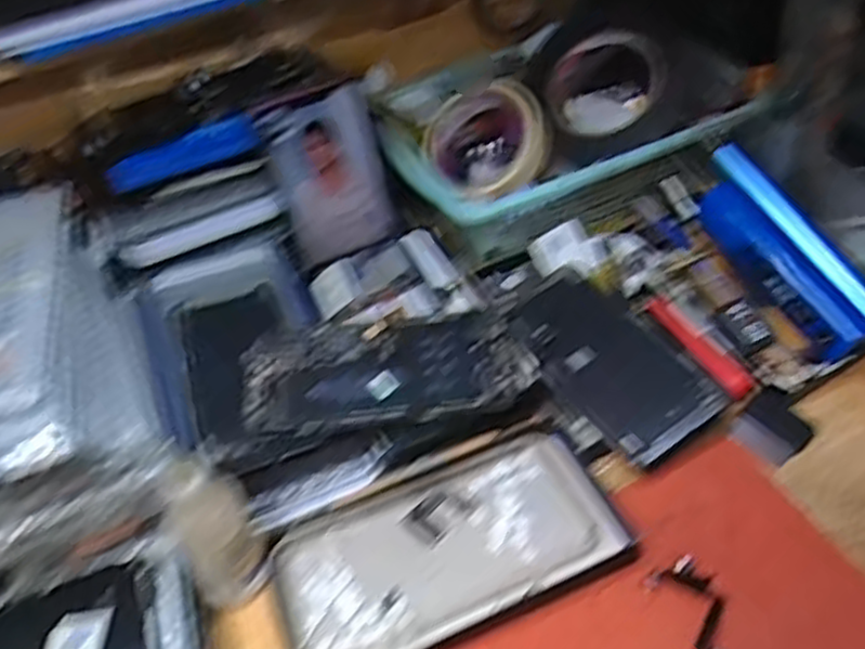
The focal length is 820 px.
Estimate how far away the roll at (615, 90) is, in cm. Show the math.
Edge pixels: (545, 83), (666, 83)
Physical size: about 9.4 cm
Size in pixels = 666 - 545 = 121 px
Depth = focal length * physical size / size in pixels = 820 * 9.4 / 121 = 63.7 cm
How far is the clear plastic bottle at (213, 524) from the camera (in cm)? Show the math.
Edge pixels: (179, 457), (250, 600)
Physical size: about 8.0 cm
Size in pixels = sqrt((250 - 179)^2 + (600 - 457)^2) = 160 px
Depth = focal length * physical size / size in pixels = 820 * 8.0 / 160 = 41.0 cm
